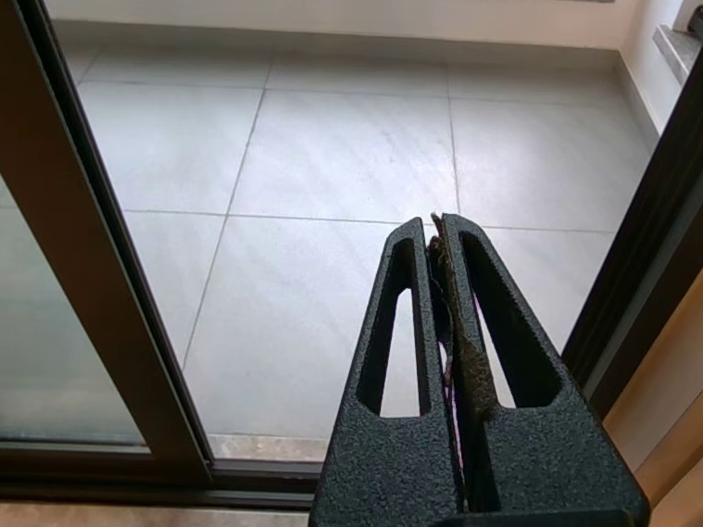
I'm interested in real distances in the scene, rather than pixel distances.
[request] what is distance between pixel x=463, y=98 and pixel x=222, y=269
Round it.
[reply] ~1.0 m
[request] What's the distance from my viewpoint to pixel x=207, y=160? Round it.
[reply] ~1.8 m
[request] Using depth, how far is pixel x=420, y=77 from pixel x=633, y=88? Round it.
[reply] ~0.7 m
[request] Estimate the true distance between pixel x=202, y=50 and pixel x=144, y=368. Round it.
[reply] ~1.7 m
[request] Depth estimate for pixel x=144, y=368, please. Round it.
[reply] ~0.8 m
